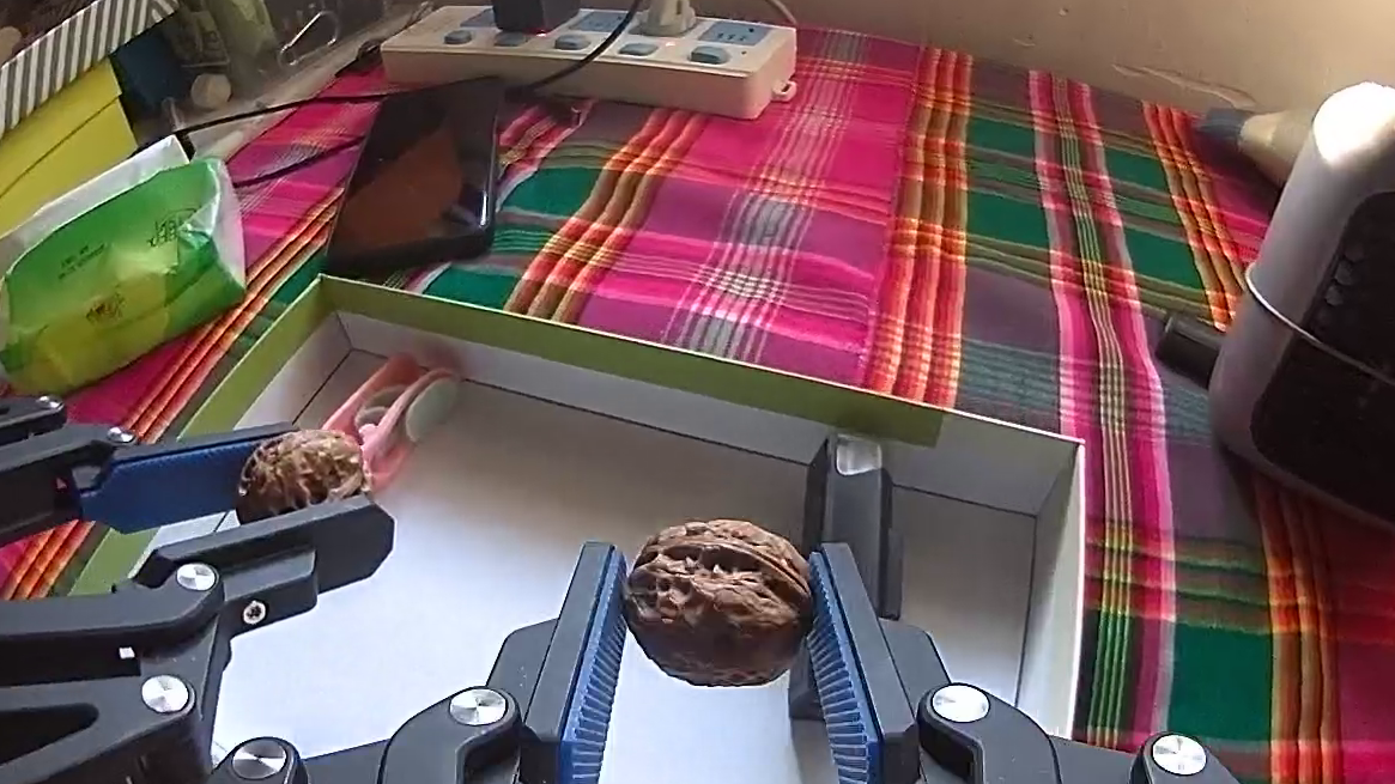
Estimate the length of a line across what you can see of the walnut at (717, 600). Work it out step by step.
Actual size ≈ 2.6 cm
Opposite edges: (717, 520), (717, 685)
Size in the image = 685 - 520 = 165 px
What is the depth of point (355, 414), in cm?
20.7
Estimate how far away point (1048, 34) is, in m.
0.412
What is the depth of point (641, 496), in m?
0.203
